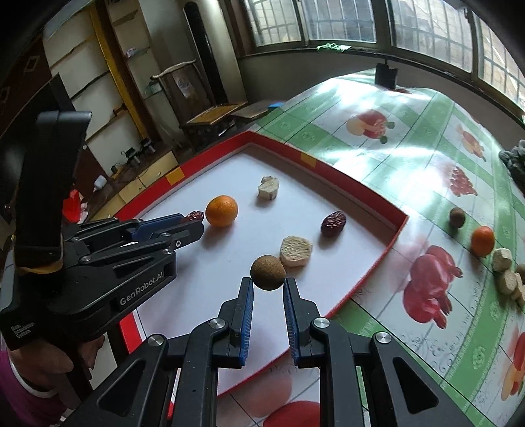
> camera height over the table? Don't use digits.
seventeen centimetres
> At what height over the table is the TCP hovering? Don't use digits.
four centimetres
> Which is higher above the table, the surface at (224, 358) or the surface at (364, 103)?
the surface at (224, 358)
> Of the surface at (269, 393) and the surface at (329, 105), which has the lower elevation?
the surface at (269, 393)
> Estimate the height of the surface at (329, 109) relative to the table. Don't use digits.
three centimetres
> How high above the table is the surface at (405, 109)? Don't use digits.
four centimetres
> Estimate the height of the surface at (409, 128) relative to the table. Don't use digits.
two centimetres
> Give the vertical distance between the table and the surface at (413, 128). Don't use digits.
two centimetres
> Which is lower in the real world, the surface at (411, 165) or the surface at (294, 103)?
the surface at (411, 165)
